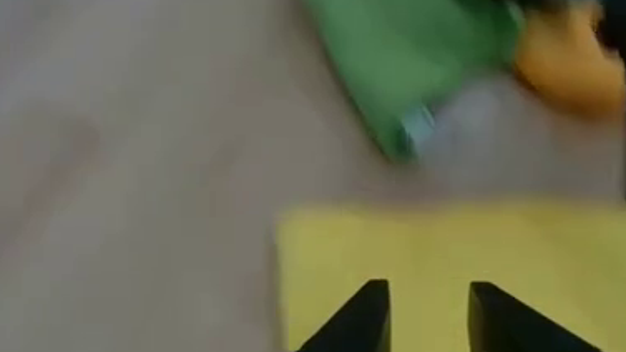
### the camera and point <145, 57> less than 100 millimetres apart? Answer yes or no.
no

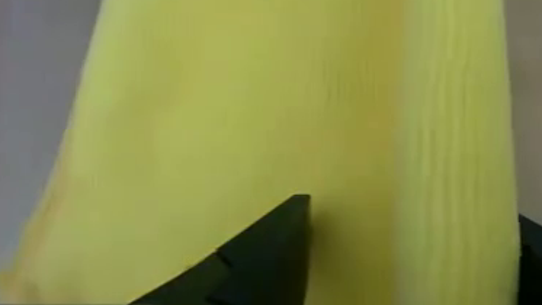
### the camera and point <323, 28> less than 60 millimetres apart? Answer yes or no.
no

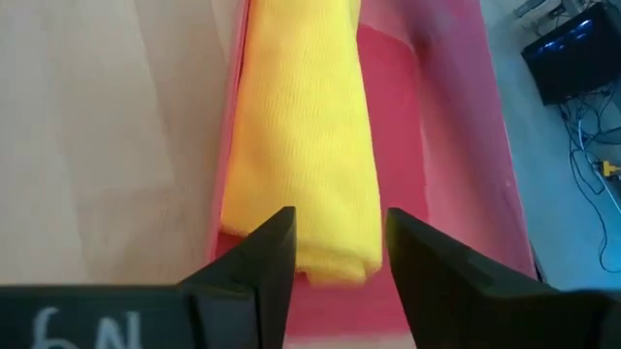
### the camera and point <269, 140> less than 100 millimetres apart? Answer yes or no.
no

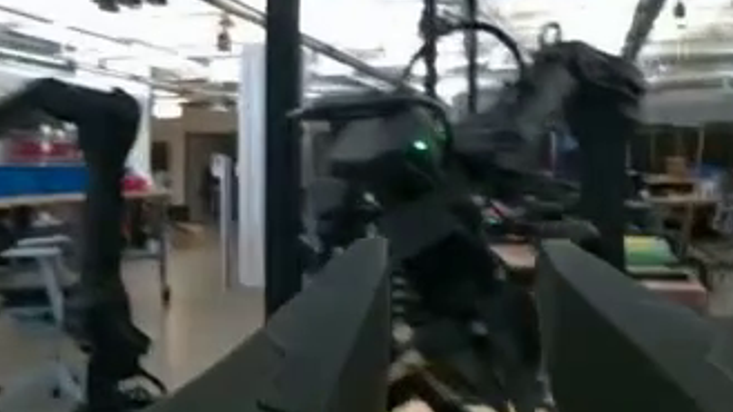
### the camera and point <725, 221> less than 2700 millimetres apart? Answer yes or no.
no

